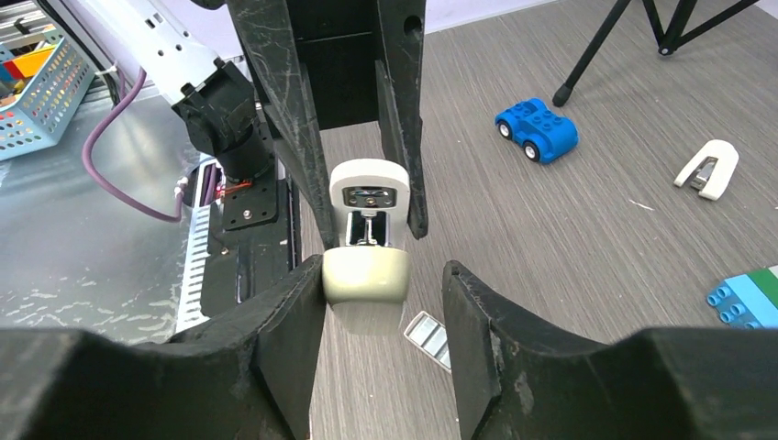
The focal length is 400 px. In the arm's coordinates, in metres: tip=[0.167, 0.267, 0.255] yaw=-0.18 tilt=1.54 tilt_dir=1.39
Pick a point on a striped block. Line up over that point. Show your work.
Striped block: at (744, 298)
Where the gripper would land: (383, 266)
Gap right in the picture ≈ 0.265 m
Gap up in the picture ≈ 0.069 m (measured parallel to the ground, though from here the point appears below the landing spot)
Picture right, in the arm's axes = (cos(yaw), sin(yaw)) = (cos(-0.18), sin(-0.18)) = (0.984, -0.179)
Picture up, in the arm's axes = (-sin(yaw), cos(yaw)) = (0.179, 0.984)
Move = gap right × picture right + gap up × picture up = 0.265 × (0.984, -0.179) + 0.069 × (0.179, 0.984) = (0.273, 0.020) m
Goal = tip + move = (0.167, 0.267) + (0.273, 0.020) = (0.440, 0.287) m
Distance to move = √(0.273² + 0.020²) = 0.274 m
Lined up to begin with (within 0.02 m)? 0.274 ≥ 0.02, so no
